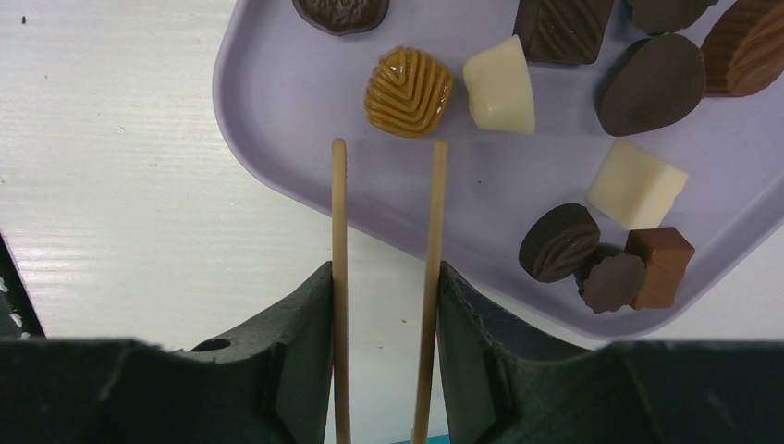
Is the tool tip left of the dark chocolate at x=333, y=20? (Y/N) N
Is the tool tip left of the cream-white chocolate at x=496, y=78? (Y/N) Y
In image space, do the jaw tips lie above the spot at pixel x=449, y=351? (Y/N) Y.
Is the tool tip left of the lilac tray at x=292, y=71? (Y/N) N
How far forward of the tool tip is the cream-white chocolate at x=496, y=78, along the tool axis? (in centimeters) 2.8 centimeters along the approach axis.
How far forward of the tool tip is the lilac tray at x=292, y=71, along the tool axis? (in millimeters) Roughly 46 millimeters ahead of the tips.
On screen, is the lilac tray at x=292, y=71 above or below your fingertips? The lilac tray at x=292, y=71 appears above the fingertips in the image.
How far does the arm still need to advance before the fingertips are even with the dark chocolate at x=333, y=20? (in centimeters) 4.0 centimeters more.
